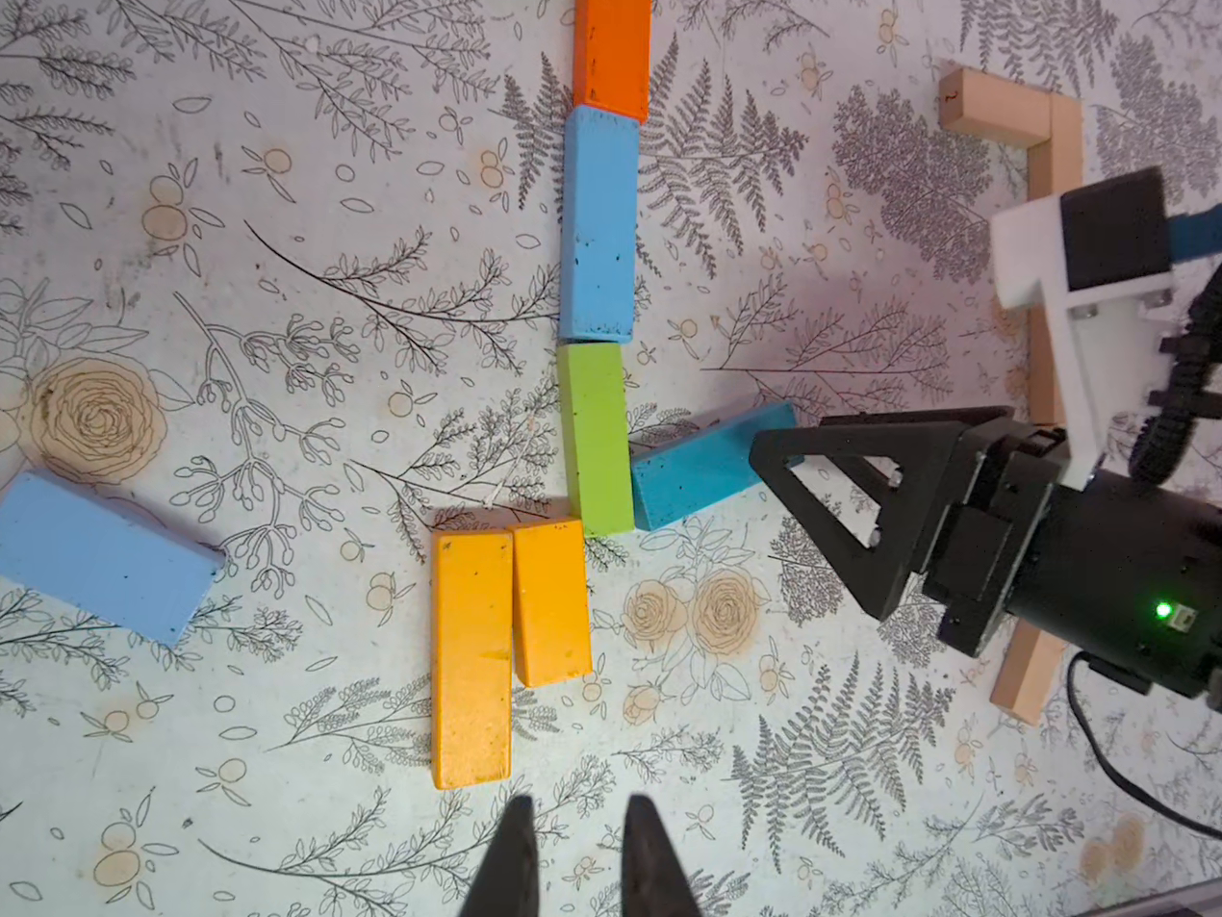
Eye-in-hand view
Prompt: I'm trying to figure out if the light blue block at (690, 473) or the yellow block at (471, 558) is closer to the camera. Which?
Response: The yellow block

